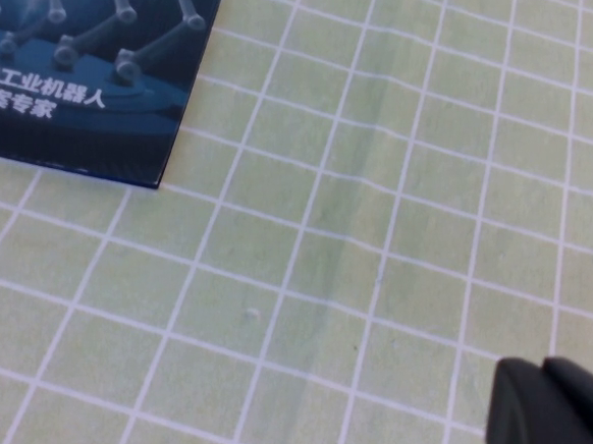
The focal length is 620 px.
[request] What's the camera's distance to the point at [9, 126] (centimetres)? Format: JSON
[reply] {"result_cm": 35}
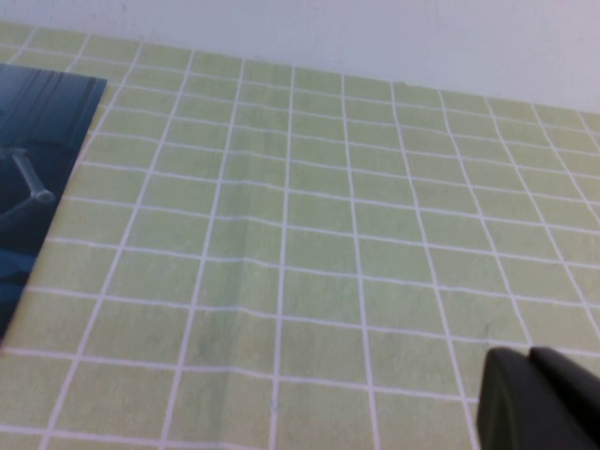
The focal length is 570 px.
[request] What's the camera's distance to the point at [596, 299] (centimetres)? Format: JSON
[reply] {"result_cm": 37}
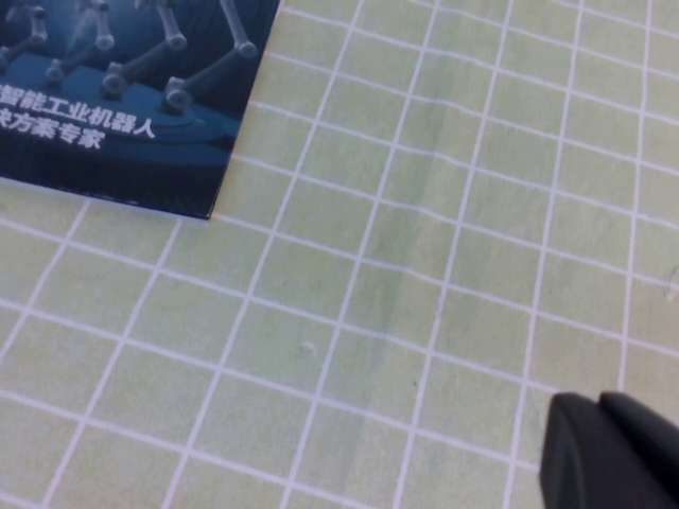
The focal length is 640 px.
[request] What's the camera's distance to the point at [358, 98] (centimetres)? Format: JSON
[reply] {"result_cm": 39}
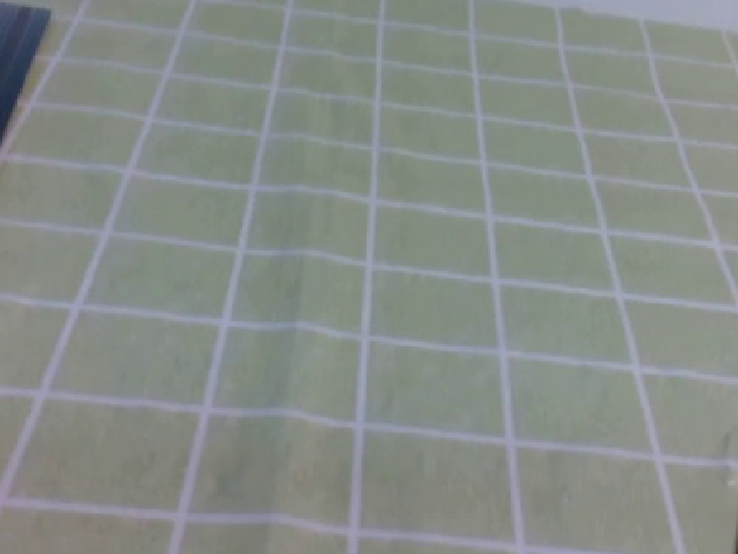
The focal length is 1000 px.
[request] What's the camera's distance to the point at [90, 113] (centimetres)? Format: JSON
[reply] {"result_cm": 43}
